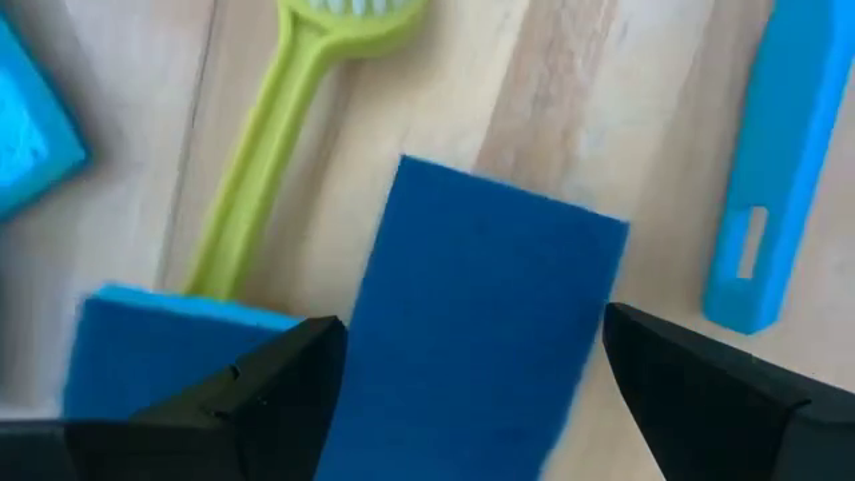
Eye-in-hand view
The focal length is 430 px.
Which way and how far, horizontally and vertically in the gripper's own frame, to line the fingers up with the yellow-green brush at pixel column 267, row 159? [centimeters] 5.7 centimeters to the left and 3.6 centimeters up.
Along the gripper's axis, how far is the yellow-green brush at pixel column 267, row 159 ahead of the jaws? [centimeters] About 2.7 centimeters.
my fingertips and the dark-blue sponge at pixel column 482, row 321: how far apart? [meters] About 0.003 meters.
